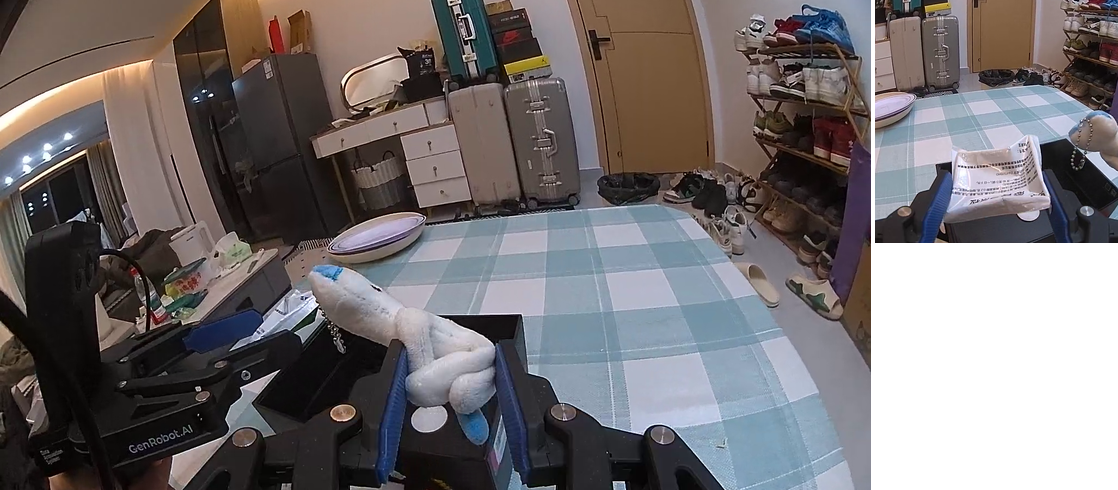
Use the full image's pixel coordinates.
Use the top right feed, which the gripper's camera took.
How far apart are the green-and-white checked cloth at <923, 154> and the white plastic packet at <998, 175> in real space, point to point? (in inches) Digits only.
9.6
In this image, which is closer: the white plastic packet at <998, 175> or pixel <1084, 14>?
white plastic packet at <998, 175>
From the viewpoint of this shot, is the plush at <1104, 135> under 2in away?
no
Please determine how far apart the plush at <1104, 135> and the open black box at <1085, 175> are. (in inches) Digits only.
4.8
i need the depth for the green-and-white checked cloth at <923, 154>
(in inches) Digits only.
13.0
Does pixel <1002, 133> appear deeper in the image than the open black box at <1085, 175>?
yes
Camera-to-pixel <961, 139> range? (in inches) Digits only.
14.9
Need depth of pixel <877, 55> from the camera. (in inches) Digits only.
57.5
